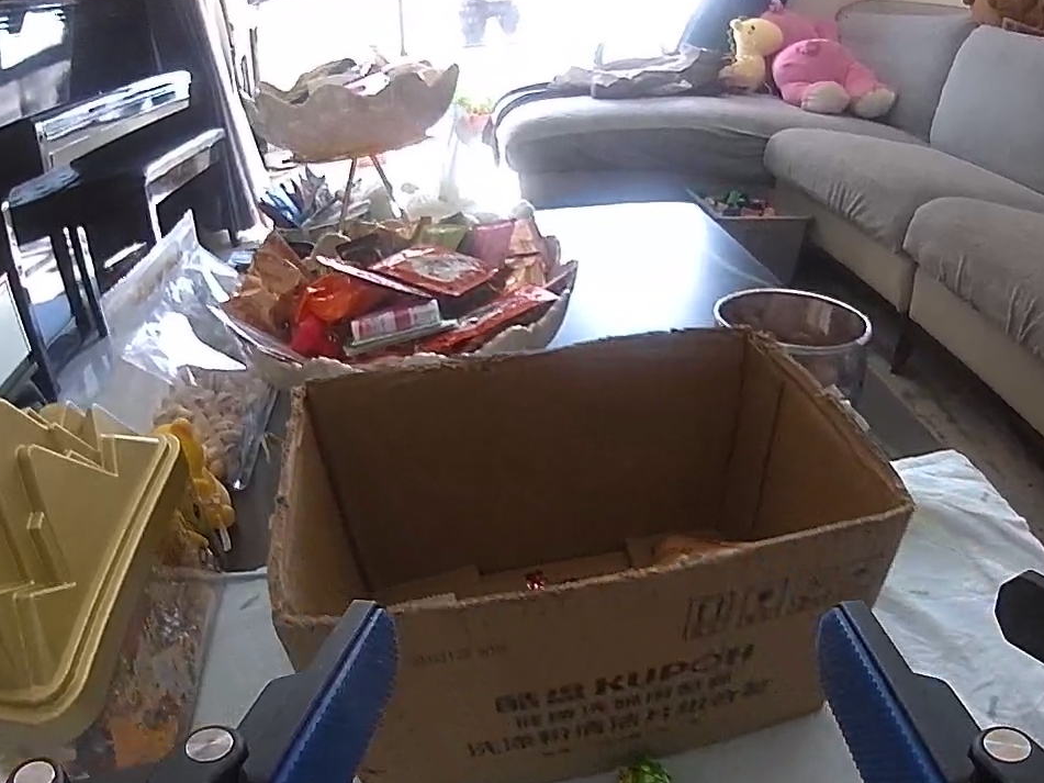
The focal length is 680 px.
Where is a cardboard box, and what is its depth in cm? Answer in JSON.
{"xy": [490, 496], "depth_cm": 35.9}
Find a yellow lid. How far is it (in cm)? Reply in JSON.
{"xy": [63, 501], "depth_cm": 24.3}
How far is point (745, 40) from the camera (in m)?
2.180
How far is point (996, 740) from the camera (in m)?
0.070
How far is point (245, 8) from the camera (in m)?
2.959
